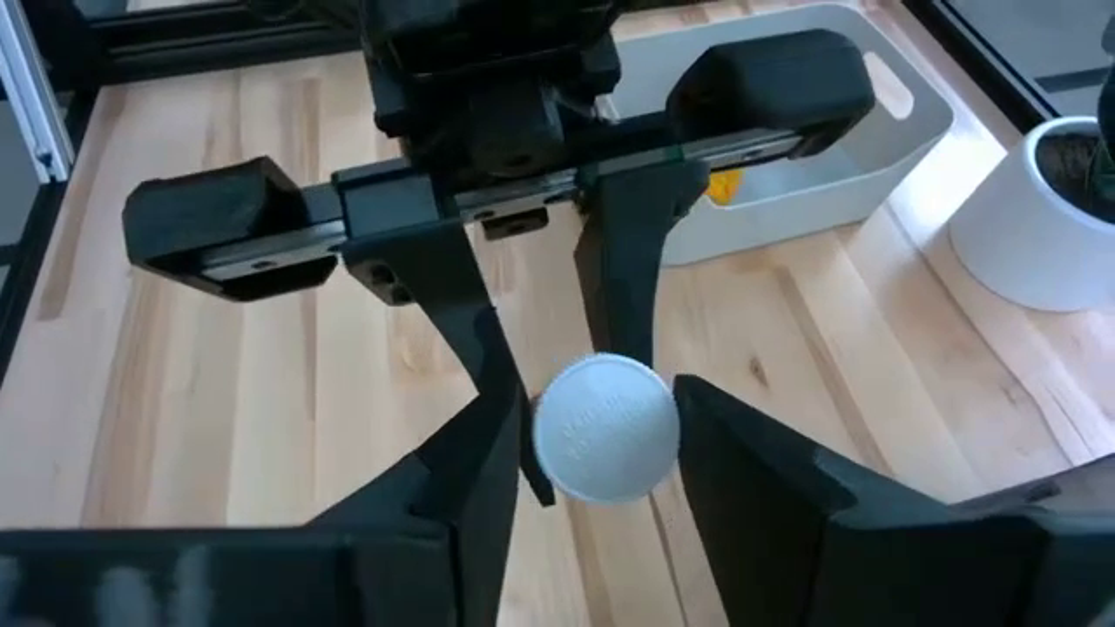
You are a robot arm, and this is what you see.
1. Check whether the width of the white cap is under 0.042 metres. Reply YES or NO.
YES.
